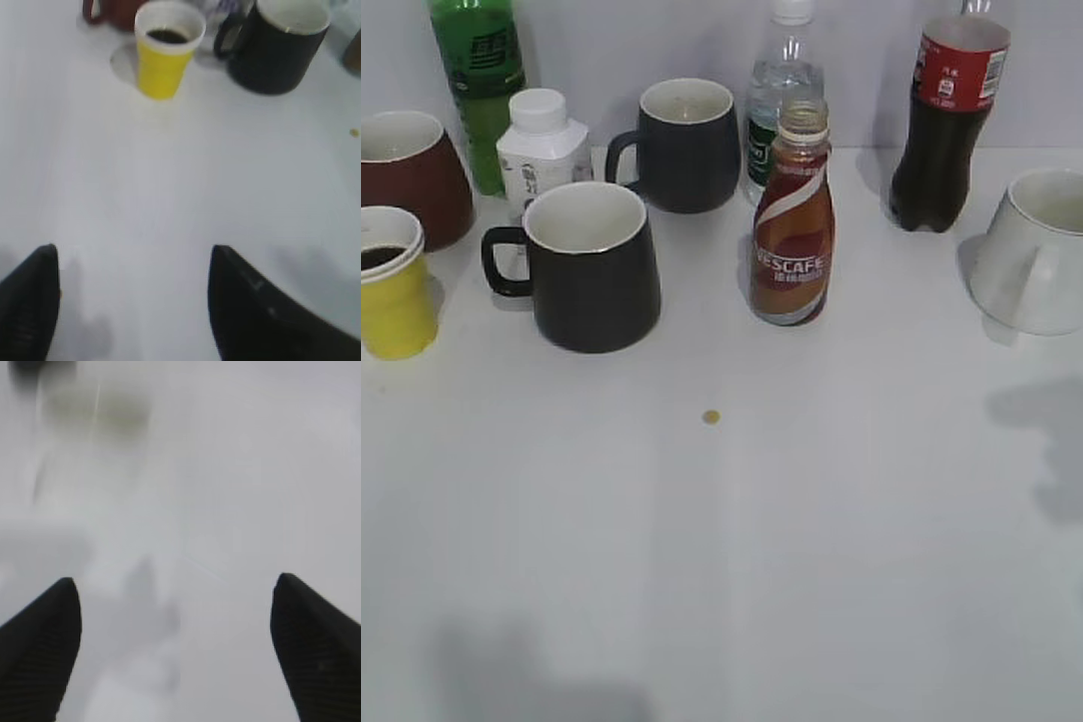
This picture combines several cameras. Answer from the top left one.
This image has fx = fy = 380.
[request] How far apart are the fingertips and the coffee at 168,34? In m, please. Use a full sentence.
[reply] The Euclidean distance from the gripper fingertips to the coffee at 168,34 is 0.342 m.
